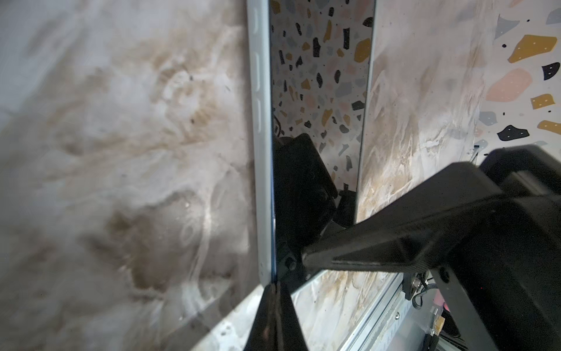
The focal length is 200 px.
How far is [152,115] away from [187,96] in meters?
0.012

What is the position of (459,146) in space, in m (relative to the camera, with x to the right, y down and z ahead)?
(0.309, -0.061, 0.334)

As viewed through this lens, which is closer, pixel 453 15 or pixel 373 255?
pixel 373 255

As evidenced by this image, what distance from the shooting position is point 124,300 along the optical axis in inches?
2.63

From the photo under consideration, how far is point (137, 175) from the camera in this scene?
2.44 inches

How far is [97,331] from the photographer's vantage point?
6.3 centimetres

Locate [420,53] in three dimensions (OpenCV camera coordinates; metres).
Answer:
(0.124, -0.105, 0.170)

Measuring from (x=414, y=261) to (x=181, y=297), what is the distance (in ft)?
0.385

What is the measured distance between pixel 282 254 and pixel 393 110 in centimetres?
14.2

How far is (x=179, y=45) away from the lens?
0.062 meters

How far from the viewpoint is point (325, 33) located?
0.096 m

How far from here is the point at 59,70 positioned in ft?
0.158

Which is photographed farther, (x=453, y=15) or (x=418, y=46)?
(x=453, y=15)

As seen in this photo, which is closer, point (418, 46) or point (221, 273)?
point (221, 273)

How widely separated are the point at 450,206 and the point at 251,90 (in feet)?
0.289

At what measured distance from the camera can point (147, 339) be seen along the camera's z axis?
7.4 centimetres

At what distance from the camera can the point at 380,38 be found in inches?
5.12

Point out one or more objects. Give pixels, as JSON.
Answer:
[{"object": "phone", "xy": [318, 76]}]
